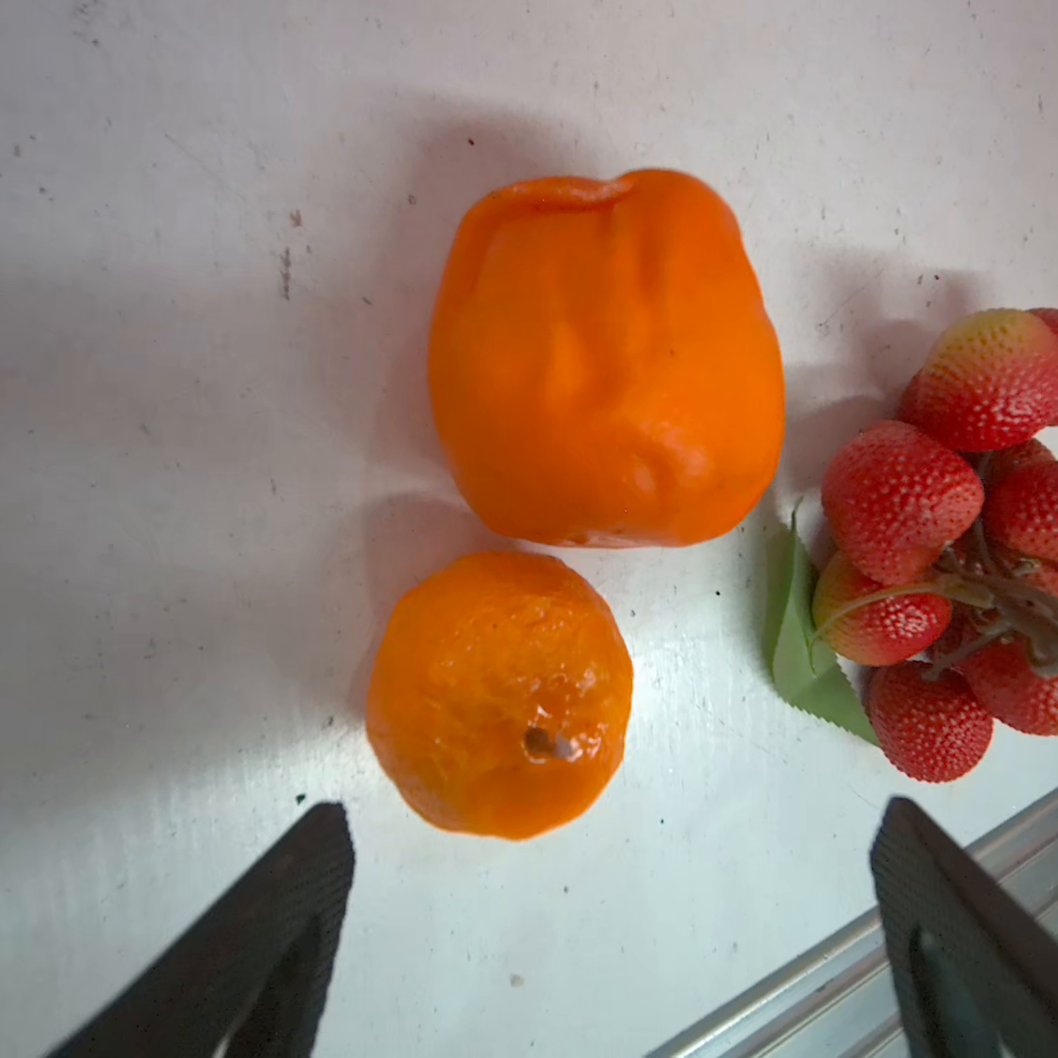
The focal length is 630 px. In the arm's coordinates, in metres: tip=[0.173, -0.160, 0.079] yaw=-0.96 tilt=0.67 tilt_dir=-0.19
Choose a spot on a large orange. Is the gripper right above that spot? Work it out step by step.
Large orange: pixel (607, 371)
Spot straight below the gripper: (516, 767)
Error right in the picture ≈ 0.005 m
Error up in the picture ≈ 0.068 m
Picture right, in the arm's axes = (cos(yaw), sin(yaw)) = (cos(-0.96), sin(-0.96)) = (0.574, -0.819)
Picture up, in the arm's axes = (-sin(yaw), cos(yaw)) = (0.819, 0.574)
Move = error right · picture right + error up · picture up = 0.005 · (0.574, -0.819) + 0.068 · (0.819, 0.574) = (0.059, 0.035) m
Goal = tip + move = (0.173, -0.160) + (0.059, 0.035) = (0.232, -0.125) m
Distance to move = √(0.059² + 0.035²) = 0.069 m
Lined up (within 0.02 m)? 0.069 ≥ 0.02, so no
